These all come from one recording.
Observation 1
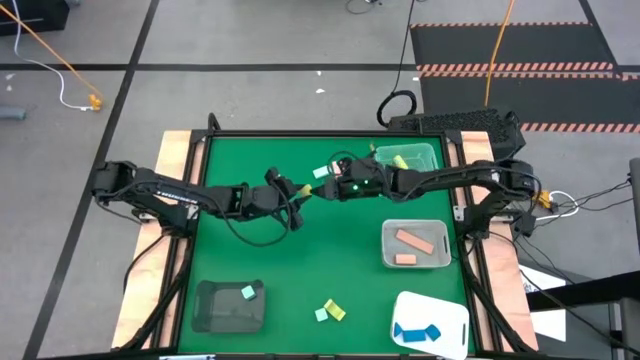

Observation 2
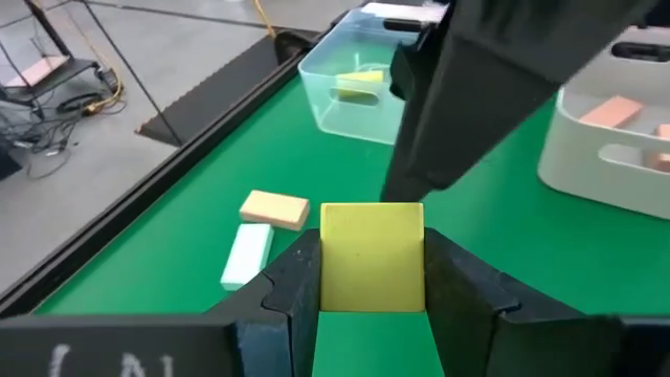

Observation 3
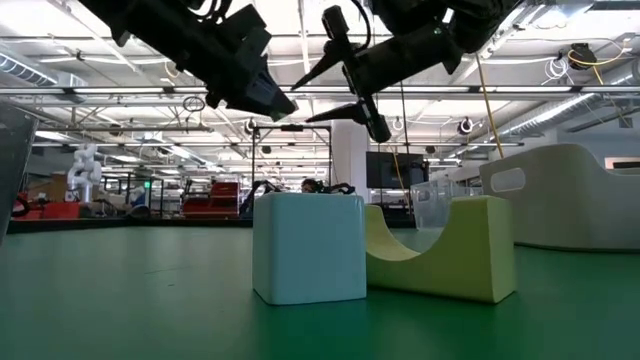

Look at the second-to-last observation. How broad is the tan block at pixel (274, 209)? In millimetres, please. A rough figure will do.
The estimated width of the tan block at pixel (274, 209) is 31 millimeters.
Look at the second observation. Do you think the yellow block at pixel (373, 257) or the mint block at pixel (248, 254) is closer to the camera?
For the yellow block at pixel (373, 257) versus the mint block at pixel (248, 254), closer to the camera is the yellow block.
